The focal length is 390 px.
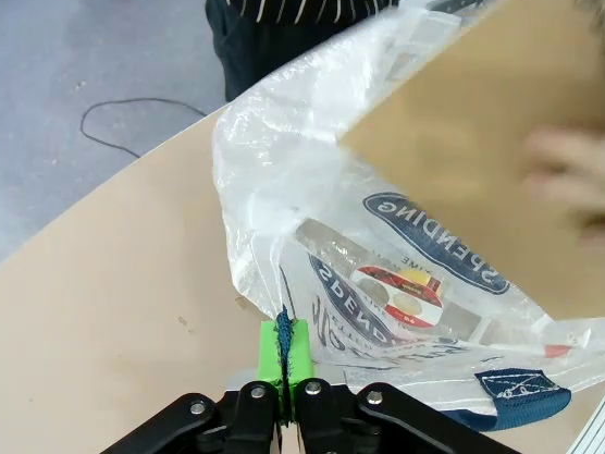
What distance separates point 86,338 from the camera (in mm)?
338

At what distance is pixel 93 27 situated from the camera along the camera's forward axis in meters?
1.587

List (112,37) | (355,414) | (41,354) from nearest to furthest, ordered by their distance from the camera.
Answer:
(355,414)
(41,354)
(112,37)

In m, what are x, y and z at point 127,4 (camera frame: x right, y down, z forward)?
(-0.888, -1.141, 1.656)

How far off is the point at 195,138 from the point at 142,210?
98 millimetres

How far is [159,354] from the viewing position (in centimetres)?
34.5

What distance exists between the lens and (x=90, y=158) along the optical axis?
137.0 cm

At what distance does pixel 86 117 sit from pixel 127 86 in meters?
0.217

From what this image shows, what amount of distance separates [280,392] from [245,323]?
0.840 feet

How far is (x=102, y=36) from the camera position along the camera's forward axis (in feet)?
5.156

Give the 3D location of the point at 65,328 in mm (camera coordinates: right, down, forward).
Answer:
(-238, 99, 337)

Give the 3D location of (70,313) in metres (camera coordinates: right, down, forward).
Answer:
(-0.234, 0.084, 0.343)

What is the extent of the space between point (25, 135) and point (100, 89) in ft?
1.273

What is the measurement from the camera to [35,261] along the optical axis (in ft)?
1.150

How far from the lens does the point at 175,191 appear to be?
0.395 metres

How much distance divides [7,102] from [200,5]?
1.044m

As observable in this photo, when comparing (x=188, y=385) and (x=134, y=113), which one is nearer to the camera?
(x=188, y=385)

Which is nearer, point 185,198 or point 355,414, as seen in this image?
point 355,414

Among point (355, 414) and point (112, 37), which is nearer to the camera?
point (355, 414)

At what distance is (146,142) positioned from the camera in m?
1.419

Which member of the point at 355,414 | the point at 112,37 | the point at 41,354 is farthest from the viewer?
the point at 112,37

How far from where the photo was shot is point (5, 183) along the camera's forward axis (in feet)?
4.240

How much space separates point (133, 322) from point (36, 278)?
122 mm
